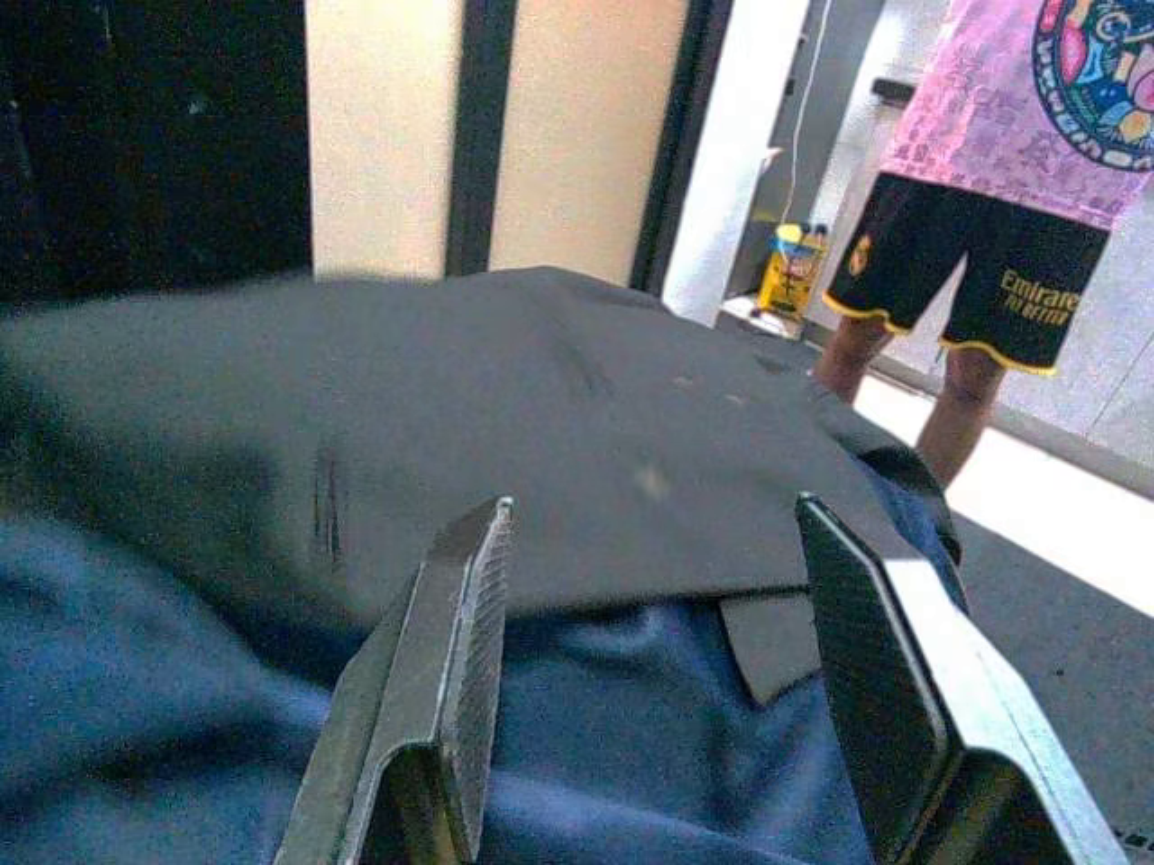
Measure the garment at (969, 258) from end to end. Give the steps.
Real span: about 21.6 cm
Edge pixels: (943, 343), (988, 197)
Apparent span = sqrt((988 - 943)^2 + (343 - 197)^2) = 153 px
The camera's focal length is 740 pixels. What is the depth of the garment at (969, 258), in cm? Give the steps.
Distance = focal length * real span / apparent span = 740 * 21.6 / 153 = 104.5 cm
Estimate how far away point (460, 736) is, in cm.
7.1
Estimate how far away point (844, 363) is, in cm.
119.4
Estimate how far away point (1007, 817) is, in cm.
6.6
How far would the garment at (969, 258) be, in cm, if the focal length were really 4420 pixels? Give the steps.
Distance = focal length * real span / apparent span = 4420 * 21.6 / 153 = 624.0 cm
